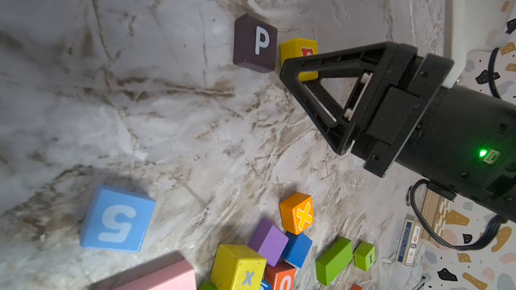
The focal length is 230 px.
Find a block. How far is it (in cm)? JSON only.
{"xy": [117, 221], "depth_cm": 12.9}
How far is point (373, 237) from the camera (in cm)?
39.6
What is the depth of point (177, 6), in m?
0.149
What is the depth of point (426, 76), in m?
0.116
